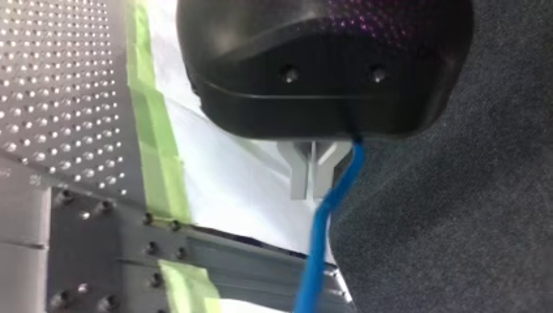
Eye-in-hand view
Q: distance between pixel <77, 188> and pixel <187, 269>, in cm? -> 11.0 centimetres
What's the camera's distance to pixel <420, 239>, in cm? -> 54.7 centimetres
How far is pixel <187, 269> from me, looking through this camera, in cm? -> 34.3 centimetres
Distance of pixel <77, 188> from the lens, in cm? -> 31.2 centimetres
